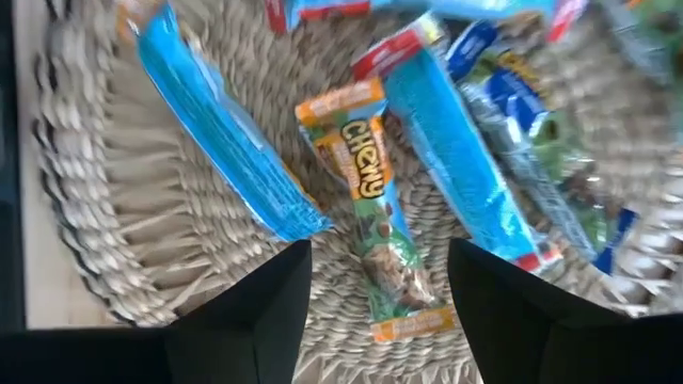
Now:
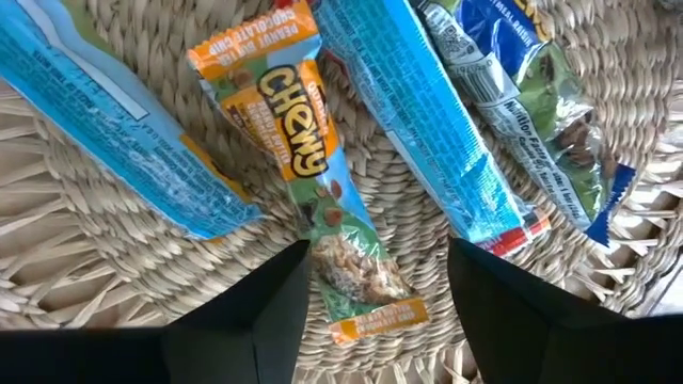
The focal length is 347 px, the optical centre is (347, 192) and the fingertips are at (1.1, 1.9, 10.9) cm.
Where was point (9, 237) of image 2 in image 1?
[143, 229]
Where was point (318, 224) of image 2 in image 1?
[373, 234]
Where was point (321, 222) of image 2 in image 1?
[376, 233]
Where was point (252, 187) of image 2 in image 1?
[322, 205]
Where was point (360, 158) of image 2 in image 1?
[406, 189]
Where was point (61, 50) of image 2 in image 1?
[220, 104]
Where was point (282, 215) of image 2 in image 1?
[341, 230]
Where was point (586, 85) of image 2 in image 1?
[588, 143]
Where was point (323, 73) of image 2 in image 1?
[384, 124]
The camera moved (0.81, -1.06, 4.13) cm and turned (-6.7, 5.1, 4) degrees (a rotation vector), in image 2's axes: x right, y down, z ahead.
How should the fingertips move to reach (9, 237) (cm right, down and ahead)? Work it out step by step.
Match in image 1: (143, 229)
Lens distortion: small
With the camera's turn undone = (143, 229) rotated by (6.7, -5.1, -4) degrees = (103, 205)
Disparity in x = 103 − 9 = 94 px
Pixels from centre = 103 − 347 = -244 px
Depth = (focal length × move right − pixels from centre × move ahead) ÷ disparity = (347 × 0.81 − (-244) × 4.13) ÷ 94 = (281.07 − (-1007.72)) ÷ 94 = 1288.79 ÷ 94 = 13.7 cm
Right of the camera ≈ -13.6 cm
Down from the camera ≈ 1.8 cm
From the fingertips = (right, down, depth) − fingertips = (-13.6, 1.8, 13.7) − (1.1, 1.9, 10.9) = (-14.7, -0.1, 2.8) cm
If I closed now, would that point be between the fingertips? no
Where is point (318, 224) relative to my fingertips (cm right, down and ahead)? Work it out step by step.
Match in image 1: (373, 234)
Lens distortion: small
With the camera's turn undone = (373, 234) rotated by (6.7, -5.1, -4) degrees = (343, 192)
Disparity in y = 192 − 224 = -32 px
Pixels from centre = 192 − 192 = 0 px
Depth = (focal length × move down − pixels from centre × move ahead) ÷ disparity = (347 × (-1.06) − 0 × 4.13) ÷ (-32) = (-367.82 − 0) ÷ (-32) = -367.82 ÷ (-32) = 11.5 cm
Right of the camera = (x − centre x) × depth ÷ focal length = (318 − 347) × 11.5 ÷ 347 = -1.0 cm
Down from the camera = (y − centre y) × depth ÷ focal length = (224 − 192) × 11.5 ÷ 347 = 1.1 cm
From the fingertips = (right, down, depth) − fingertips = (-1.0, 1.1, 11.5) − (1.1, 1.9, 10.9) = (-2.1, -0.8, 0.6) cm
If I closed now, would that point be between the fingertips? maybe
